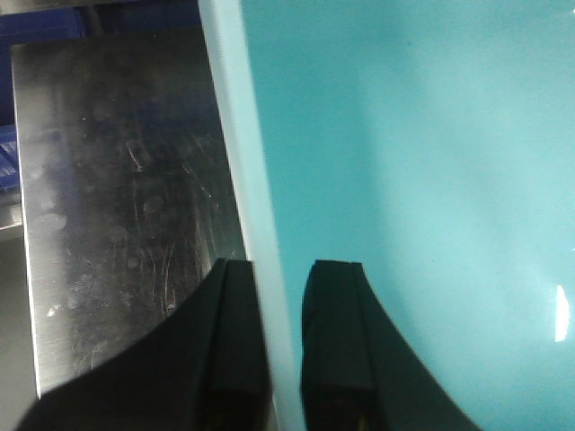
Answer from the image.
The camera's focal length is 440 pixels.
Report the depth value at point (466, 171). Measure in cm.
19.8 centimetres
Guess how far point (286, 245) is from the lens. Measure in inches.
8.1 inches
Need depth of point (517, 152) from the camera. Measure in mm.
202 millimetres
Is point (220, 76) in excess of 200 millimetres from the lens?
No
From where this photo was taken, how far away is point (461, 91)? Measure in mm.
201 millimetres
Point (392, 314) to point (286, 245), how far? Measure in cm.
5.8 centimetres
